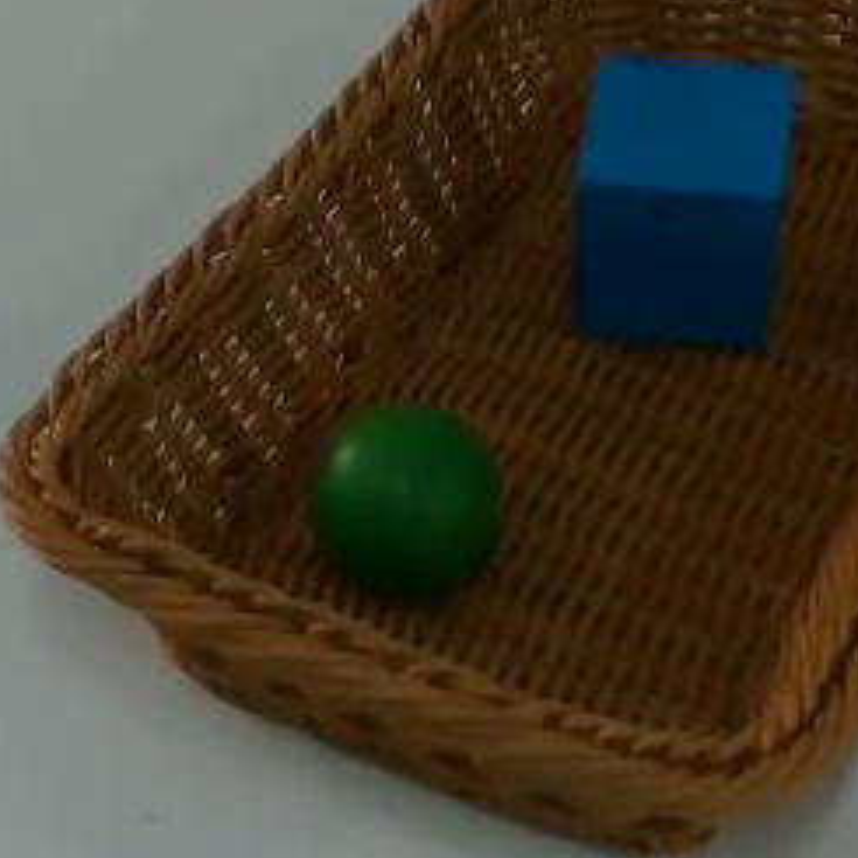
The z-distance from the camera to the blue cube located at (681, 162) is 51.5 centimetres.
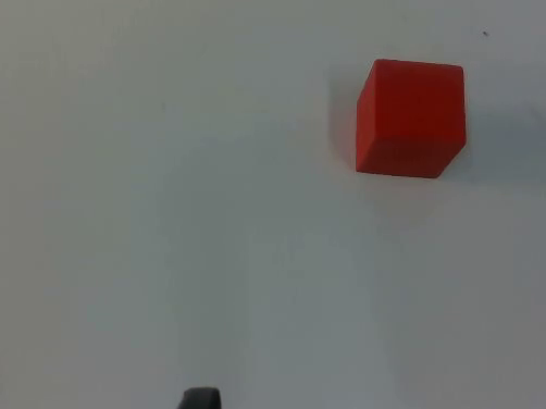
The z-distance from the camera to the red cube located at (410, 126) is 35.2 centimetres.
